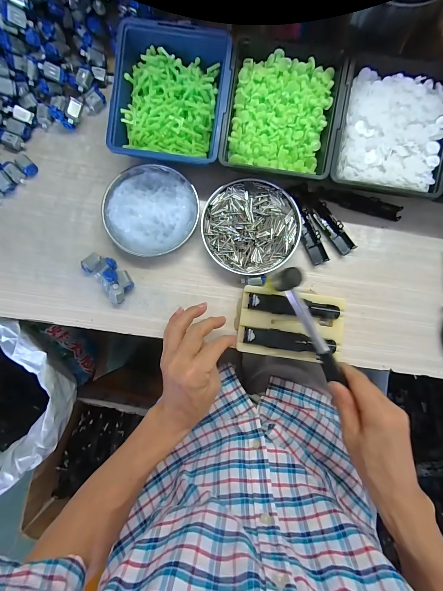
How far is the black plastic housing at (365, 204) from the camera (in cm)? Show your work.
Opposite edges: (318, 193), (401, 216)
Real size ≈ 12.4 cm
Size in pixels = √((401 − 318)² + (216 − 193)²) = 86 px
Focal length ≈ 260 px
Depth = focal length × real size / size in pixels = 260 × 12.4 / 86 = 37.5 cm
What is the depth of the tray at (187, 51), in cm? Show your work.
Opposite edges: (177, 24), (161, 161)
Real size ≈ 18.7 cm
Size in pixels = √((177 − 161)² + (161 − 24)²) = 138 px
Depth = focal length × real size / size in pixels = 260 × 18.7 / 138 = 35.2 cm
